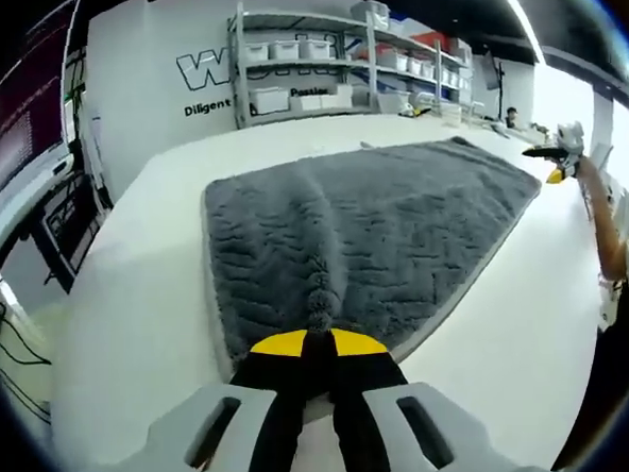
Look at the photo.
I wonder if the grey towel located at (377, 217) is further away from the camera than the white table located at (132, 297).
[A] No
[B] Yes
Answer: [B] Yes
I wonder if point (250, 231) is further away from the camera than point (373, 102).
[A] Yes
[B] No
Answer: [B] No
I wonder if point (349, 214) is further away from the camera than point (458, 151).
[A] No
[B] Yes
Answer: [A] No
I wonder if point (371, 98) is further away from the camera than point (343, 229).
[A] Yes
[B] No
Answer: [A] Yes
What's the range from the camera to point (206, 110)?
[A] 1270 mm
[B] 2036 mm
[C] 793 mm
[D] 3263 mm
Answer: [B] 2036 mm
